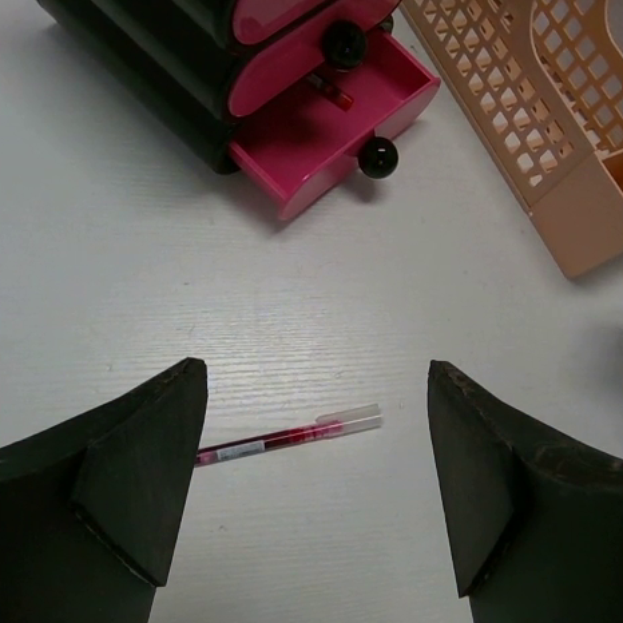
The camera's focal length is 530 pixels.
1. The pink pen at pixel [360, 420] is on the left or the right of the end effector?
right
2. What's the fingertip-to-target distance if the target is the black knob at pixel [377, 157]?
269 millimetres
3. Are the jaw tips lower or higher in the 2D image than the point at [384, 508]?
higher
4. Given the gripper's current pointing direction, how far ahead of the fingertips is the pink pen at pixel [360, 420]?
89 millimetres
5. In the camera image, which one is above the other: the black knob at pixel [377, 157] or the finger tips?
the black knob at pixel [377, 157]
